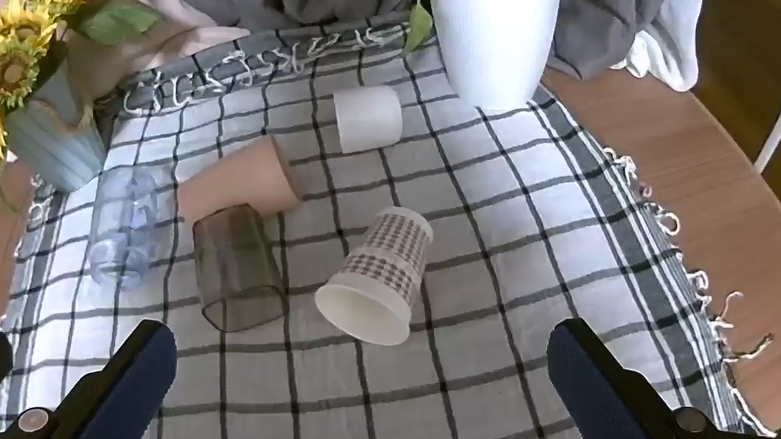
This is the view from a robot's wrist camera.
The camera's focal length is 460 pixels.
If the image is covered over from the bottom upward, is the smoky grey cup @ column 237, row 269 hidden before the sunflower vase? Yes.
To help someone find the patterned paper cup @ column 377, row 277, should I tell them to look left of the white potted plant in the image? Yes.
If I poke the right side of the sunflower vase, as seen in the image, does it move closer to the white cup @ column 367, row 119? No.
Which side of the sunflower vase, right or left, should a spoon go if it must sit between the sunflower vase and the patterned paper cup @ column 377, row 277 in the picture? Right.
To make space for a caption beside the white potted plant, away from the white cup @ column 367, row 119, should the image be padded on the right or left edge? Right.
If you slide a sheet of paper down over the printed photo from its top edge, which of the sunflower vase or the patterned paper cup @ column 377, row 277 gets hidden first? The sunflower vase.
